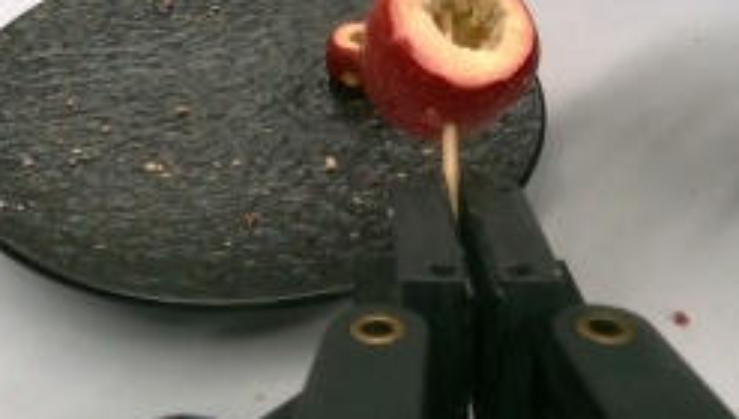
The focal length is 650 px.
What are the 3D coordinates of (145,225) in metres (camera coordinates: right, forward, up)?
(-0.067, 0.196, -0.005)

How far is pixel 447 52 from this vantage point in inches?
3.95

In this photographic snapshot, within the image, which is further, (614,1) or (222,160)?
(614,1)

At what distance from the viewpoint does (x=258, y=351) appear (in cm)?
18.4

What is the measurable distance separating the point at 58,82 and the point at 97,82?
0.044ft

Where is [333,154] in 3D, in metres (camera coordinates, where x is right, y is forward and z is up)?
(-0.012, 0.227, 0.020)

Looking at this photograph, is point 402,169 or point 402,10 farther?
point 402,169

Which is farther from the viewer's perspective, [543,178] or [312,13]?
[312,13]

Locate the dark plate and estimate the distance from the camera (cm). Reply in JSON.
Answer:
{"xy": [124, 130], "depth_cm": 22.9}

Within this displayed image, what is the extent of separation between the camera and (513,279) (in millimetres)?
77

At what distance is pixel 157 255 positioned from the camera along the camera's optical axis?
183 millimetres

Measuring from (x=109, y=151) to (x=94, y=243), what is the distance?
0.047 metres

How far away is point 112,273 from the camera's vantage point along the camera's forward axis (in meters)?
0.174

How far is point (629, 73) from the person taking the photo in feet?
0.952

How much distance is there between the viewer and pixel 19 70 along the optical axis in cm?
23.6

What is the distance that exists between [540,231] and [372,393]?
0.038 m

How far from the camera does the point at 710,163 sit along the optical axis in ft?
0.816
